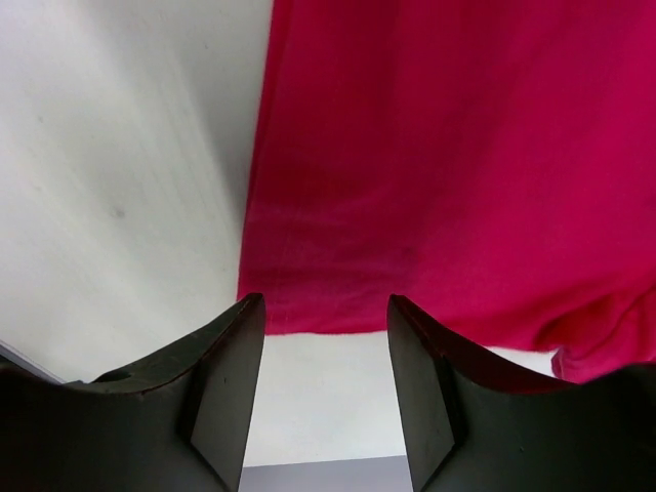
Q: Quick sanity check: the spot at (291, 375) more than 56 cm out from the camera?
A. No B. Yes
A: A. No
Q: Quick sanity check: the spot at (174, 326) more than 10 cm out from the camera?
A. No B. Yes
A: B. Yes
Q: Quick sanity check: the spot at (309, 292) more than 37 cm out from the camera?
A. No B. Yes
A: A. No
Q: Quick sanity check: the spot at (470, 315) more than 11 cm out from the camera?
A. No B. Yes
A: B. Yes
Q: Quick sanity check: the spot at (604, 262) more than 40 cm out from the camera?
A. Yes B. No
A: B. No
